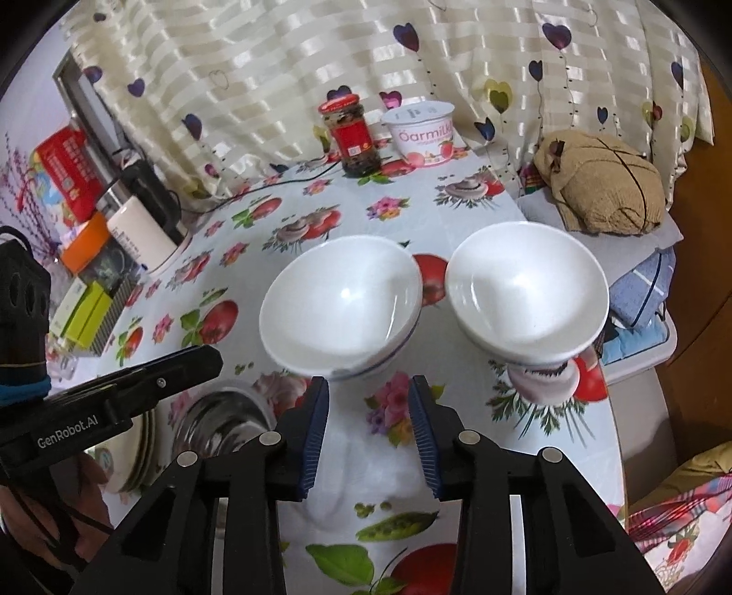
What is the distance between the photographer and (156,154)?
400 millimetres

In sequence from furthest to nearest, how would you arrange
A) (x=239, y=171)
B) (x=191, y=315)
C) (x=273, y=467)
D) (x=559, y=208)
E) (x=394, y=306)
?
1. (x=239, y=171)
2. (x=559, y=208)
3. (x=191, y=315)
4. (x=394, y=306)
5. (x=273, y=467)

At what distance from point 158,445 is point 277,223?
0.36 metres

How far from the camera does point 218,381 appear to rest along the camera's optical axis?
10.32 inches

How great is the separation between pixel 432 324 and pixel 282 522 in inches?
7.91

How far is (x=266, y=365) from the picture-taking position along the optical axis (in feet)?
0.84

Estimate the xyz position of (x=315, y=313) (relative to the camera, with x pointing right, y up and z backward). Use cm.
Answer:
(-3.8, -0.2, -21.4)

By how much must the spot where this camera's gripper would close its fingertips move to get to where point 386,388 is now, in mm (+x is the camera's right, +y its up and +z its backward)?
(15, -22, -78)

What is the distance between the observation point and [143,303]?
0.45 m

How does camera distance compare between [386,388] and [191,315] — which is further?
[191,315]

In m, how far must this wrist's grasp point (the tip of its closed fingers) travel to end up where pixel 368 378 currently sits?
0.09

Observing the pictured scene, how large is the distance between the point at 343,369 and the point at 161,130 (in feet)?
2.19

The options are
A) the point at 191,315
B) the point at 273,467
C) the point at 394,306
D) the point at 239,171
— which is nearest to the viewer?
the point at 273,467

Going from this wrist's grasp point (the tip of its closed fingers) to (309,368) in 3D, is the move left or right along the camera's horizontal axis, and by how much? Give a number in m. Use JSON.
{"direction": "left", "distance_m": 0.032}

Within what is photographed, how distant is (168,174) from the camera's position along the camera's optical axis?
1.482 feet

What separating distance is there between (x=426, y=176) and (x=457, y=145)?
11.8 centimetres

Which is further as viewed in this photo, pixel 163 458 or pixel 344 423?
pixel 163 458

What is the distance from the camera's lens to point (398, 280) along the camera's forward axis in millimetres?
190

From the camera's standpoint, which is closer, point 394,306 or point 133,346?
point 394,306

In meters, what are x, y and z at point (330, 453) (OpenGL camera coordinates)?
(-0.026, -0.105, -0.188)

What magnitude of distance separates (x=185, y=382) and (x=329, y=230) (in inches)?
10.81

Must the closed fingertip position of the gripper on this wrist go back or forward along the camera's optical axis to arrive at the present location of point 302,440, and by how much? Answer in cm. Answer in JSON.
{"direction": "back", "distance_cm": 5.0}

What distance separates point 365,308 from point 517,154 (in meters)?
0.53

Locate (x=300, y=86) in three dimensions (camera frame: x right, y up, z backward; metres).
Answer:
(-0.120, 0.419, -0.391)

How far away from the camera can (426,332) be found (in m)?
0.22

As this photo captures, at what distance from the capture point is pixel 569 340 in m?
0.14

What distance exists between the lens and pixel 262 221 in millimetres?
440
